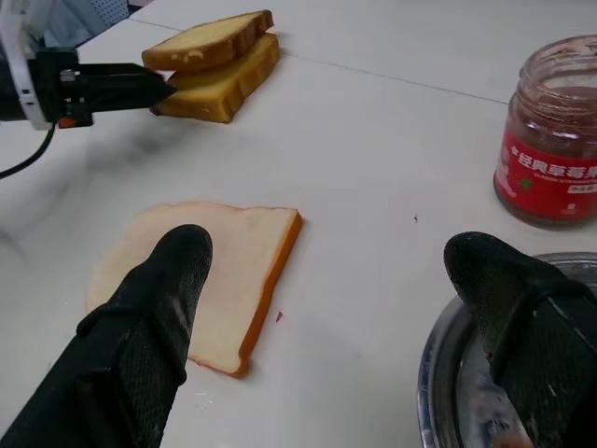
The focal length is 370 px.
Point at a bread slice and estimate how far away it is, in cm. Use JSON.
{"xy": [208, 46], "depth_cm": 34.7}
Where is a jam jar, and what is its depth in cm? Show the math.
Pixel: (546, 172)
Edges: (545, 47), (545, 225)
Size in pixels = 225 - 47 = 178 px
Physical size ≈ 9.3 cm
Depth = focal length × physical size / size in pixels = 370 × 9.3 / 178 = 19.3 cm
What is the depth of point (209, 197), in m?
0.287
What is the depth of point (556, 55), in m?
0.178
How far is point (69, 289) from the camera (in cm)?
26.4
